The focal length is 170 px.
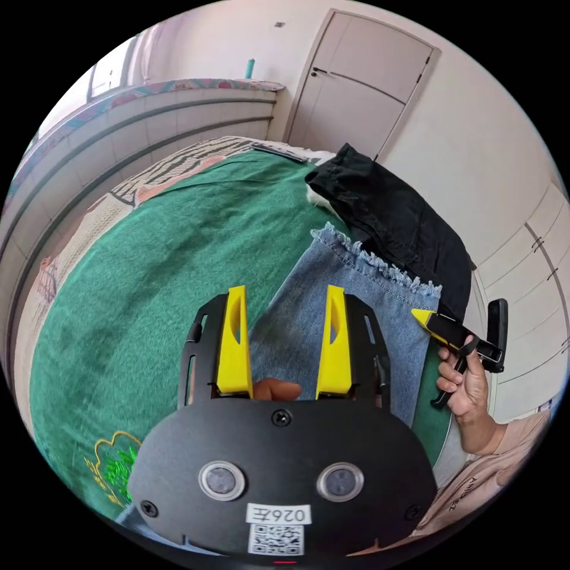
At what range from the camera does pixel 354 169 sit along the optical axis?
35.1 centimetres

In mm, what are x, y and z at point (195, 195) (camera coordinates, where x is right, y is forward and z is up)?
(-200, 300, 207)

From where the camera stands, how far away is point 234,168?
1.251 ft

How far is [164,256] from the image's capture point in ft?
0.757

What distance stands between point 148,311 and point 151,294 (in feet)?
0.090

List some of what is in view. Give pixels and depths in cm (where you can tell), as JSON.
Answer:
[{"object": "green woven blanket", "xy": [155, 274], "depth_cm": 21.6}, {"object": "rumpled black garment", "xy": [398, 219], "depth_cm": 36.4}, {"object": "denim shorts", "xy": [395, 314]}]

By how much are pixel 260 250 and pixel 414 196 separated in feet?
1.702

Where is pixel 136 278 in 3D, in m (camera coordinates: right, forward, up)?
(-0.239, 0.201, 0.019)

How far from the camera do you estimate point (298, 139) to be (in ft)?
5.494

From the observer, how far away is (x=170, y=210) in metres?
0.266

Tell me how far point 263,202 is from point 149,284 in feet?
0.938

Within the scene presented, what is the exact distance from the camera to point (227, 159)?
412 millimetres

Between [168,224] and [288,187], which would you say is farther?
[288,187]

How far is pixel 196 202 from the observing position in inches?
11.53

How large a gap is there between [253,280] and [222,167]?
1.241 ft

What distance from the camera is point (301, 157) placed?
1.641 feet

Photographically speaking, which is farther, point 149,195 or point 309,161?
point 309,161

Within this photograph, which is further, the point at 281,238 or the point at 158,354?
the point at 281,238
